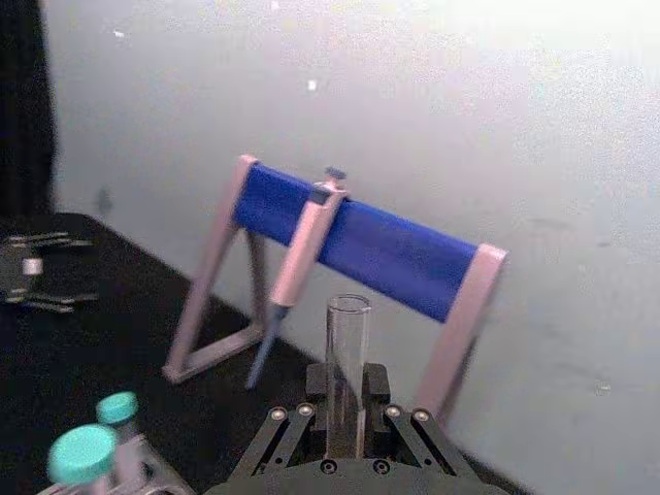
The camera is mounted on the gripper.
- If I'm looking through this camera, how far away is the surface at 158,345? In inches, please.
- about 21.3 inches
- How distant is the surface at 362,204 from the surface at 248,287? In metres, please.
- about 0.326 metres
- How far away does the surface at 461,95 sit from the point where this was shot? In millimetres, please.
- about 407 millimetres
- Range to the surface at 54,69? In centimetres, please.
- about 84.8 centimetres
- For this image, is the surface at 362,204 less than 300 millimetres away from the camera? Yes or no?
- no
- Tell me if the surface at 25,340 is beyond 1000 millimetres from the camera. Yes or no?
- no
